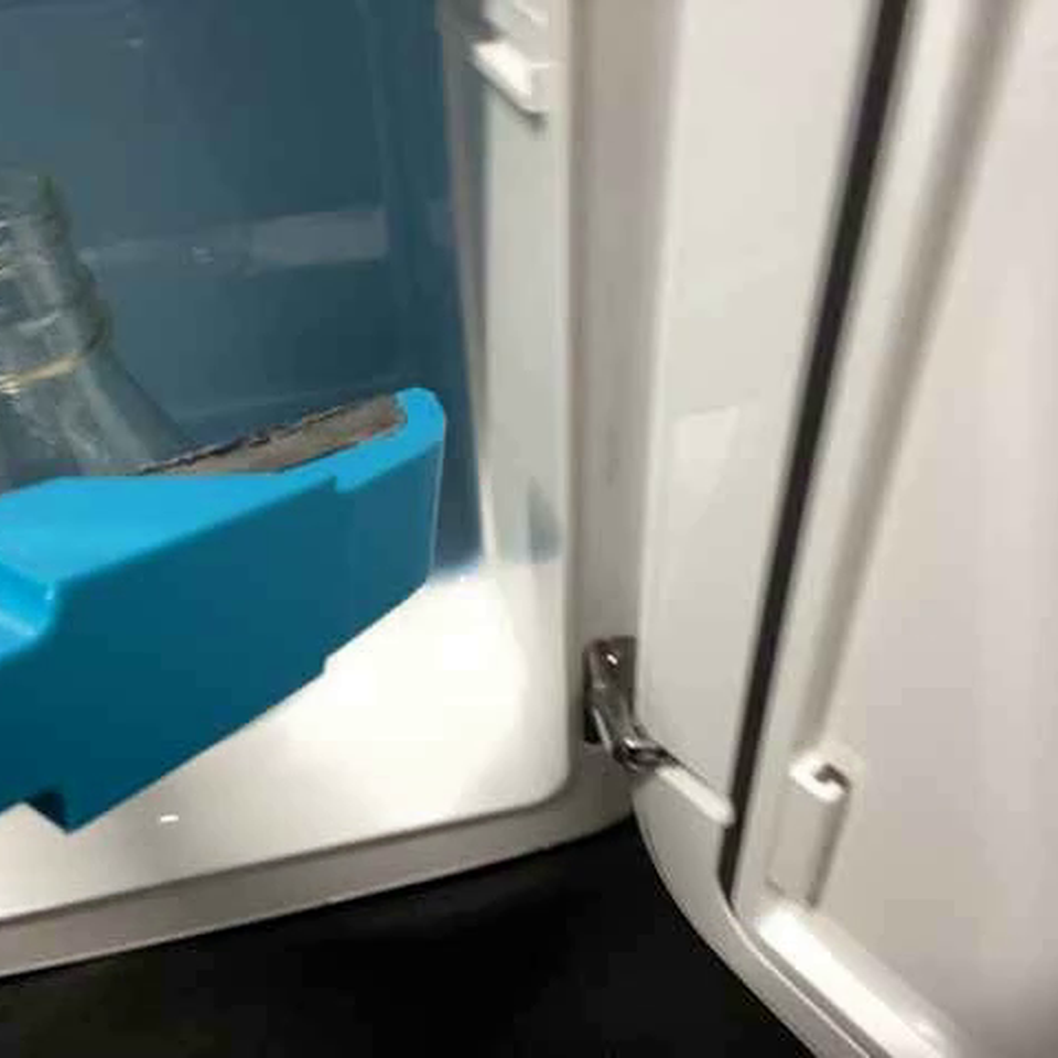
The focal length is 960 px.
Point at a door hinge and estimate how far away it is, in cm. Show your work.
Pixel: (616, 728)
Endpoints: (597, 639), (642, 773)
Size in pixels = sqrt((642 - 597)**2 + (773 - 639)**2) = 141 px
Real size ~ 2.9 cm
Distance from the camera = focal length * real size / size in pixels = 960 * 2.9 / 141 = 19.7 cm
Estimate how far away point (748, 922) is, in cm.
20.0
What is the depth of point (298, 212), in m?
0.33
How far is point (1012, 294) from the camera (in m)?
0.11
